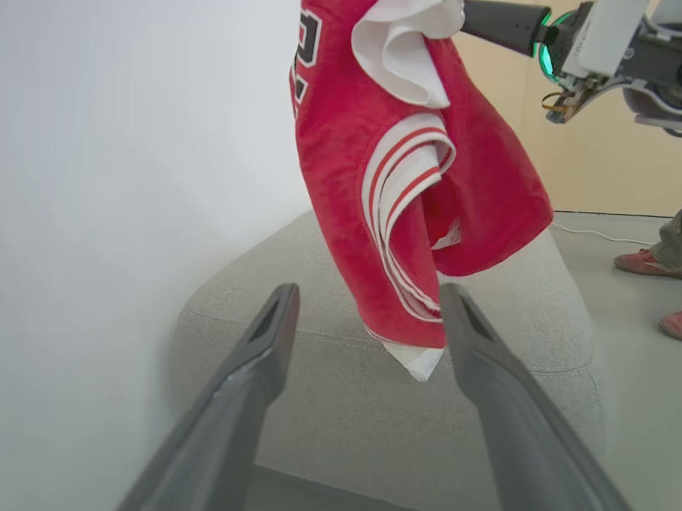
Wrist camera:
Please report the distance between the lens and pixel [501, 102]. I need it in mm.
1531 millimeters.
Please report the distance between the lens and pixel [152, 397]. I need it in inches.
21.7 inches.
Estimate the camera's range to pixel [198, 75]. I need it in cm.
52.8 centimeters.
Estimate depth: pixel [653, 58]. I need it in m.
0.141 meters.
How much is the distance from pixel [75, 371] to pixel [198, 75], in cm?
42.5 centimeters.
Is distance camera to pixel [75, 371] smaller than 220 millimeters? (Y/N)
N.
